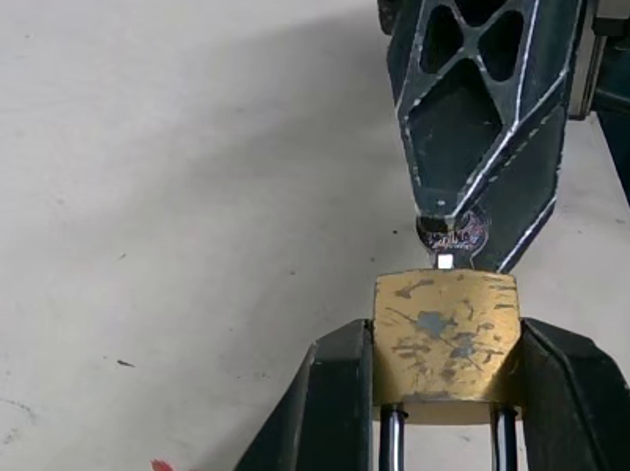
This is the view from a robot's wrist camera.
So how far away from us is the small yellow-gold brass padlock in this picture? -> 9.4 cm or so.
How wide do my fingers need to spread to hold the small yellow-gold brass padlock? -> Around 2.2 cm, I'd say.
